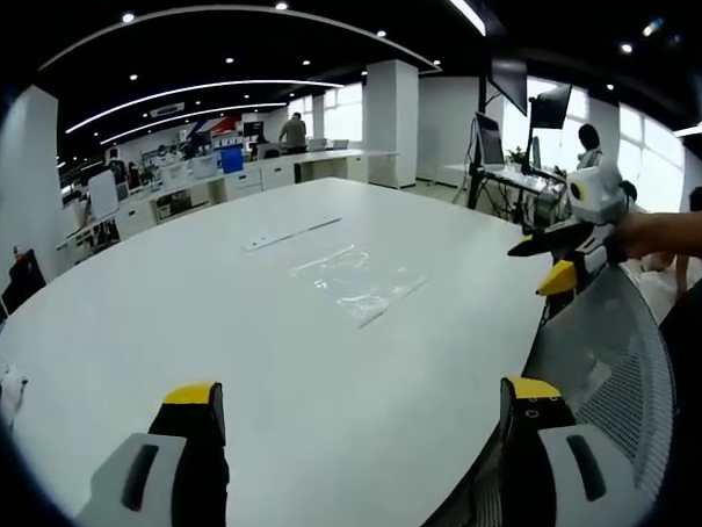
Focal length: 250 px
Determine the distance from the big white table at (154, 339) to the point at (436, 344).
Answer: Straight line: 44.3cm.
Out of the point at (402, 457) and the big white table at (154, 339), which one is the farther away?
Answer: The big white table at (154, 339), it's more distant.
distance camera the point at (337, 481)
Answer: 15.6cm.
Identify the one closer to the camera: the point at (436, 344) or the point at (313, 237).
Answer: The point at (436, 344).
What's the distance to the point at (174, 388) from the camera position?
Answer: The point at (174, 388) sits about 22.8cm away.
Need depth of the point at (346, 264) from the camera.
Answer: 49.8cm from the camera.
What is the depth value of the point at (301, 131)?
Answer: 369.3cm.
